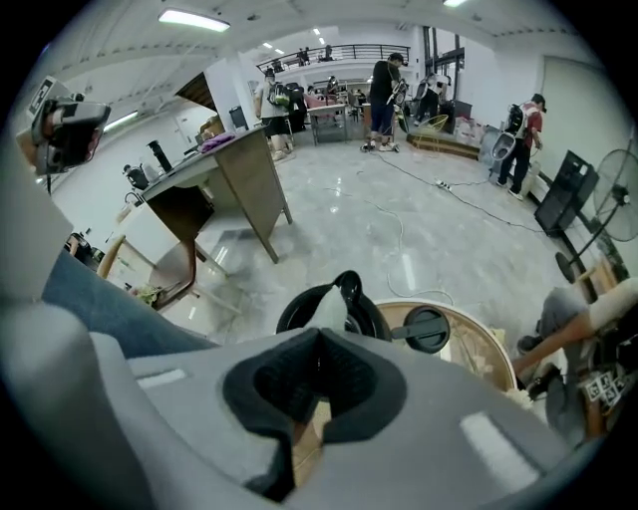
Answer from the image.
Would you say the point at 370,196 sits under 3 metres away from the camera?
Yes
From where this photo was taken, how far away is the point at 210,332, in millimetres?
About 782 millimetres
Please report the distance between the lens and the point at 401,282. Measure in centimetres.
About 81.4 centimetres
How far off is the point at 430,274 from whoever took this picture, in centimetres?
About 80.5 centimetres
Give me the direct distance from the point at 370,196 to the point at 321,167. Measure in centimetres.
About 105.2 centimetres
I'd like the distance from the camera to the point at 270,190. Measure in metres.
About 0.902 metres
